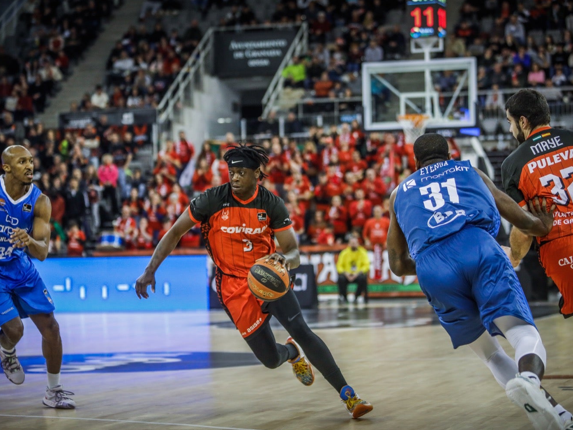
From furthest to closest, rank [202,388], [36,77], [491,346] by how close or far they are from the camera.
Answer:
[36,77] > [202,388] > [491,346]

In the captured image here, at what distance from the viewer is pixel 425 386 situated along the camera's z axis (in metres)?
7.66

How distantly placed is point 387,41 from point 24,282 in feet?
64.5

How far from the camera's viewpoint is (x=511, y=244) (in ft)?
18.5

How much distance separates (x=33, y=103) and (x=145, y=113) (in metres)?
5.42

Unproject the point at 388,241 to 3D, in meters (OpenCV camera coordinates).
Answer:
(0.65, 0.17, 5.45)

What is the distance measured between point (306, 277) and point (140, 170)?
8.45 metres

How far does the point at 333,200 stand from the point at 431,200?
15102mm

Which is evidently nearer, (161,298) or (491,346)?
(491,346)

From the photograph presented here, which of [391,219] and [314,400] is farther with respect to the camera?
[314,400]

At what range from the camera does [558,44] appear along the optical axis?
23245 millimetres

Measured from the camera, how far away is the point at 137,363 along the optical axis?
989cm

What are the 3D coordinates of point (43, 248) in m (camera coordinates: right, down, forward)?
(-2.03, 0.28, 7.11)

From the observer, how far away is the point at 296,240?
6609 millimetres

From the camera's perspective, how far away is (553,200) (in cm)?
543

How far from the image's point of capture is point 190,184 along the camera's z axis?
76.3 ft

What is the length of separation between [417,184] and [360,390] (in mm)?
2864

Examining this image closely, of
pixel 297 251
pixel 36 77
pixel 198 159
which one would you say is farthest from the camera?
pixel 36 77

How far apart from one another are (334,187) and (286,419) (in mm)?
14842

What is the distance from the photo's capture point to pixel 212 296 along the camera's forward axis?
1833 cm

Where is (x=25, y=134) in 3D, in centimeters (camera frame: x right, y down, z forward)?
(-784, -241, 2547)

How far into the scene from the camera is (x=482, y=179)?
5263mm

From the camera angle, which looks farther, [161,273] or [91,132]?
[91,132]
